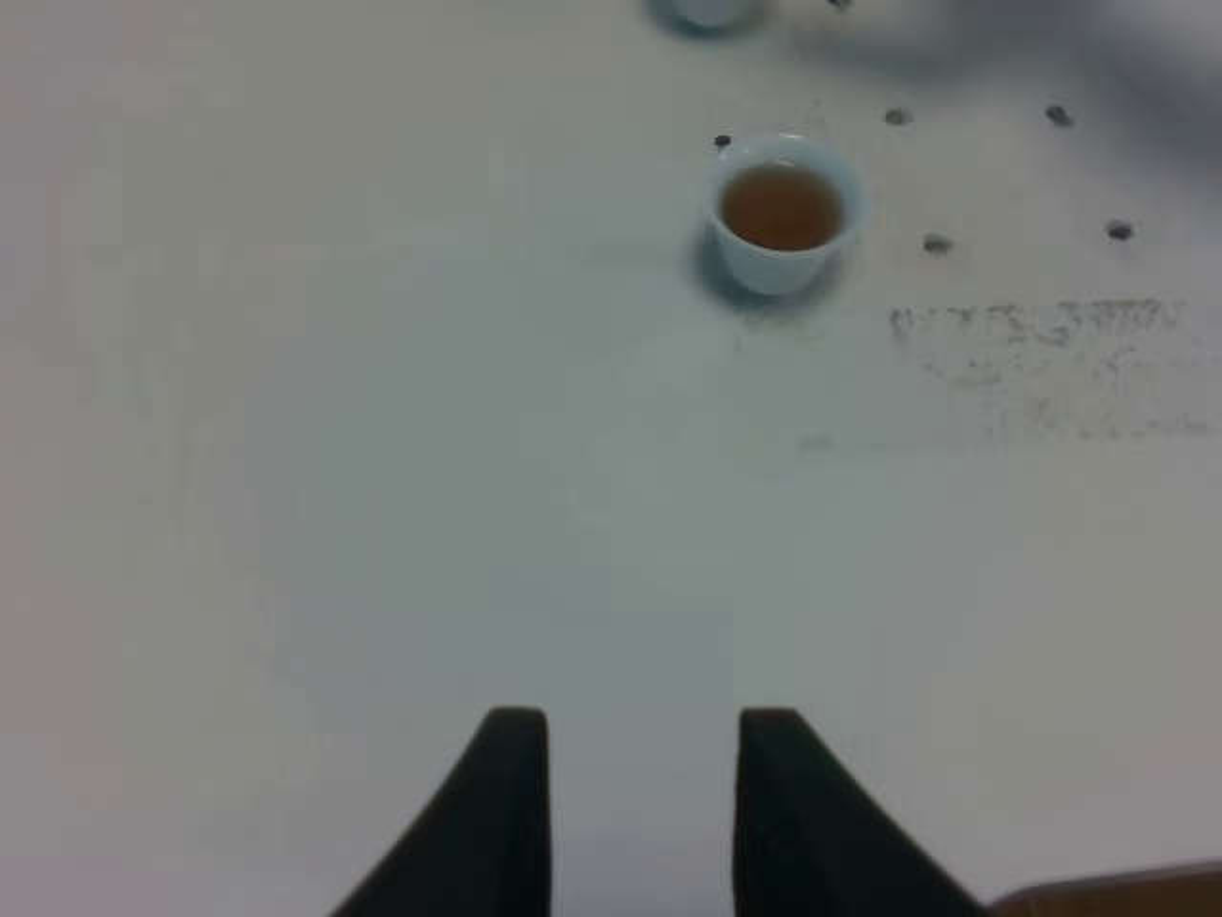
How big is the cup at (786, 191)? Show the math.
Actual size ≈ 5.7 cm
Edge pixels: (786, 134), (786, 293)
Size in pixels = 293 − 134 = 159 px
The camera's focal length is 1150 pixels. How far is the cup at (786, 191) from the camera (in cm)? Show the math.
Depth = focal length × actual size ÷ size in pixels = 1150 × 5.7 ÷ 159 = 41.2 cm
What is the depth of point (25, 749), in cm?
33.6
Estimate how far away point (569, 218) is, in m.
0.447
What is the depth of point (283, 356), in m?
0.410
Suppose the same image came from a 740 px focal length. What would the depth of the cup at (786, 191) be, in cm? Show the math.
Depth = focal length × actual size ÷ size in pixels = 740 × 5.7 ÷ 159 = 26.5 cm
